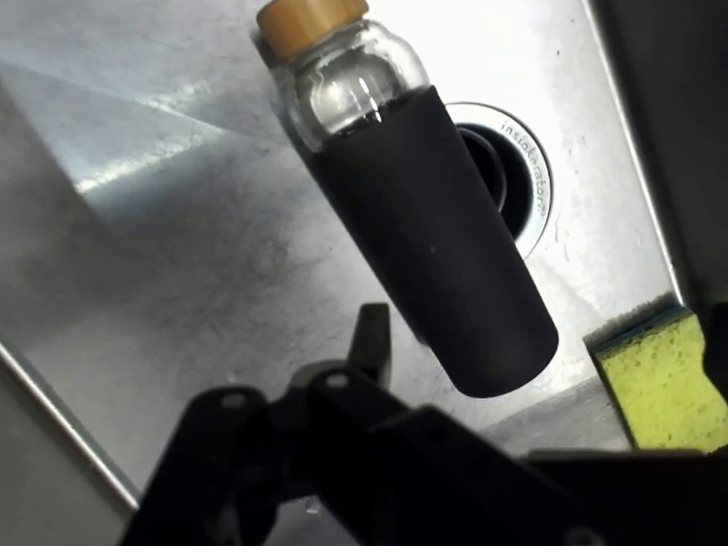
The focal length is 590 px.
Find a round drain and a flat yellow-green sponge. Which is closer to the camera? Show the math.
Round drain: pixel (532, 172), depth ≈ 38.0 cm
Flat yellow-green sponge: pixel (667, 384), depth ≈ 43.0 cm
Comparison: 38.0 < 43.0
Closer to the camera: round drain
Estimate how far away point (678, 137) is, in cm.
34.7
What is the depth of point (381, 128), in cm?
28.4
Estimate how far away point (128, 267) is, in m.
0.338
